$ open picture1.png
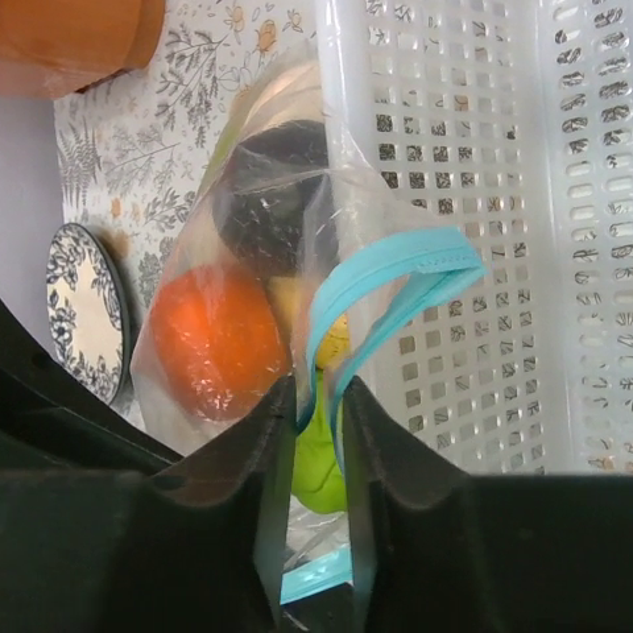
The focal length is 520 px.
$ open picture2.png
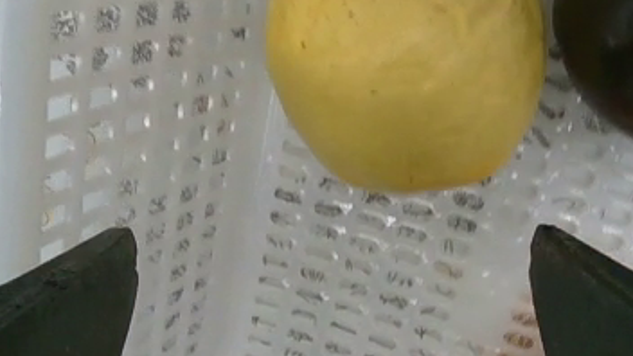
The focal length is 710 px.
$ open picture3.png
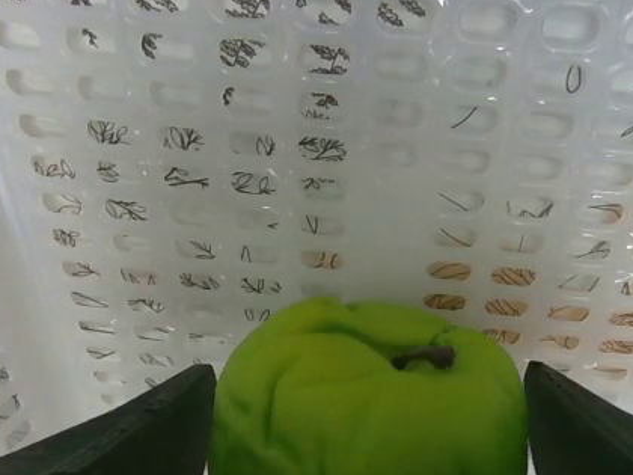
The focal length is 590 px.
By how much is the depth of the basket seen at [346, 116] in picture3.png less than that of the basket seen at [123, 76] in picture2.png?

62mm.

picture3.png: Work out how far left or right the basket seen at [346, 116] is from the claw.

5mm to the left.

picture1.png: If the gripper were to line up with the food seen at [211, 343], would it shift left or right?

Left.

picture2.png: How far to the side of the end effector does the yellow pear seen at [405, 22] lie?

16mm to the right.

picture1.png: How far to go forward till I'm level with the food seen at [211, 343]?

Approx. 62mm.

